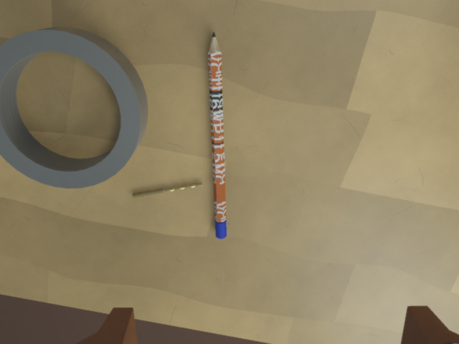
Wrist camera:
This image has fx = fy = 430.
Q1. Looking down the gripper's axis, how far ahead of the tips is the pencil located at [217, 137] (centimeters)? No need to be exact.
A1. Estimated 17cm.

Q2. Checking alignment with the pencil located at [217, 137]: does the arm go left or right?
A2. Going by the photo, left.

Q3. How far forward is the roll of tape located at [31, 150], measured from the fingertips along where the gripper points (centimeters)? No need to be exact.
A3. 16cm in the pointing direction.

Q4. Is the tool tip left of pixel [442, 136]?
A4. Yes

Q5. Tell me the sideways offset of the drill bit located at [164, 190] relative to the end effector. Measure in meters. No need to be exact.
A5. It comes to 0.06m to the left.

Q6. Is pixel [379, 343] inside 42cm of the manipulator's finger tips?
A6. Yes

